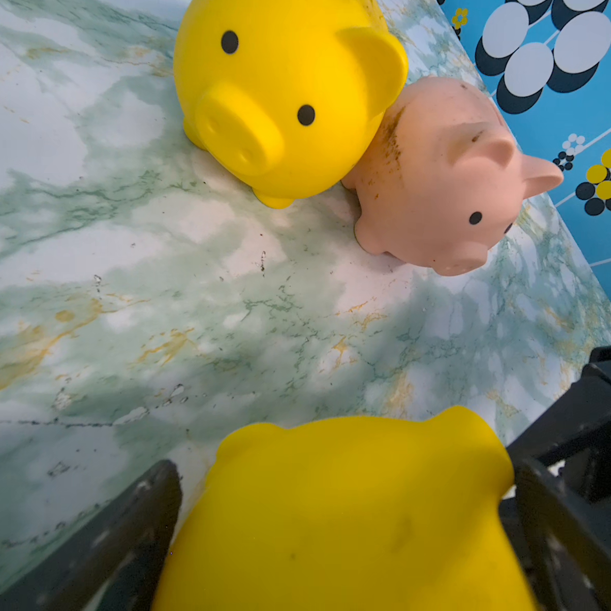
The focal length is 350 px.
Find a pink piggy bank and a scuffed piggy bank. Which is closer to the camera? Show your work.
Pink piggy bank: at (443, 179), depth ≈ 18.5 cm
Scuffed piggy bank: at (288, 63), depth ≈ 13.3 cm
Depths: 13.3 < 18.5
Answer: scuffed piggy bank
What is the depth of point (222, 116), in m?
0.14
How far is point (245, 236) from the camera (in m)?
0.19
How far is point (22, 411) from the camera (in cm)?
11.3
